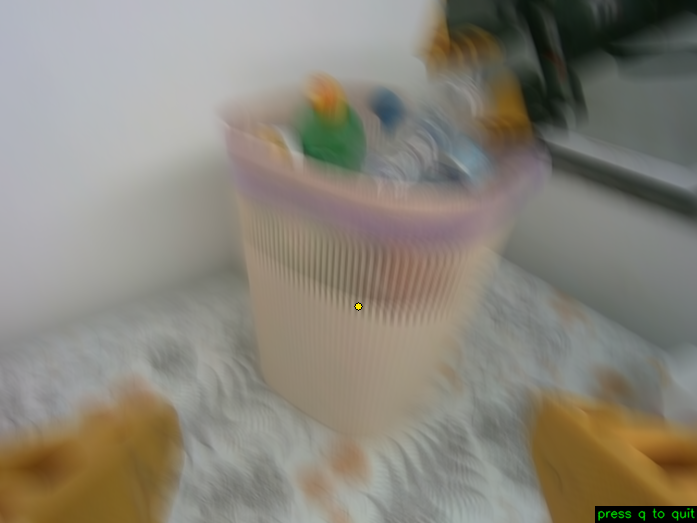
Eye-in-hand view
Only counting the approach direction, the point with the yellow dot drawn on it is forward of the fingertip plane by eight inches.
